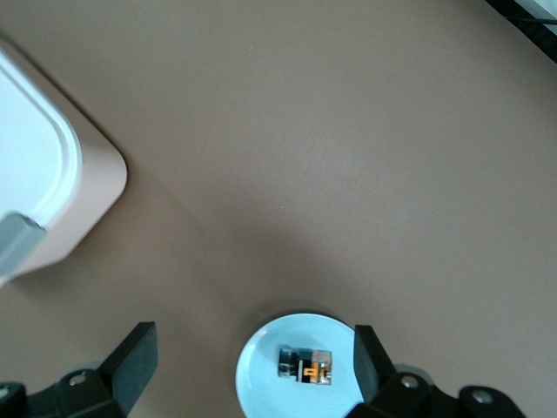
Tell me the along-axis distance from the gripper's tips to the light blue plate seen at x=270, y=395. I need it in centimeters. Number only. 26.2
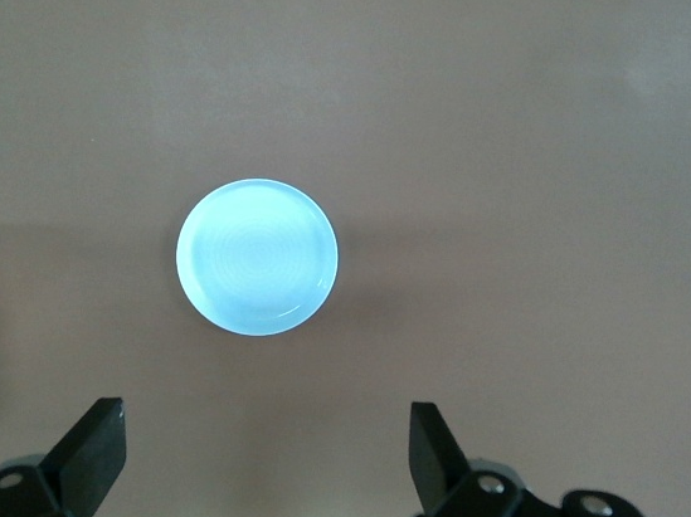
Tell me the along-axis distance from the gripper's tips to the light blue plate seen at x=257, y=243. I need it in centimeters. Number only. 41.2
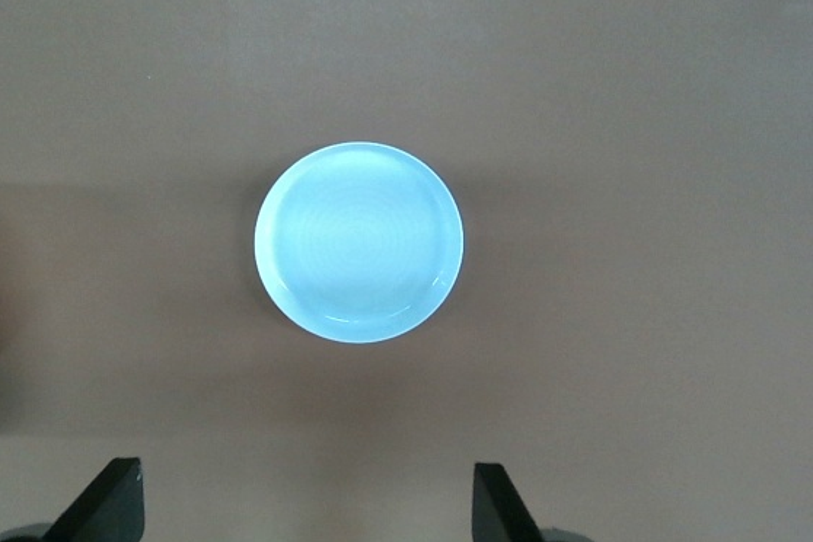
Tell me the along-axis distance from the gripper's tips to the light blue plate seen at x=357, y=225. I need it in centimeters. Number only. 35.4
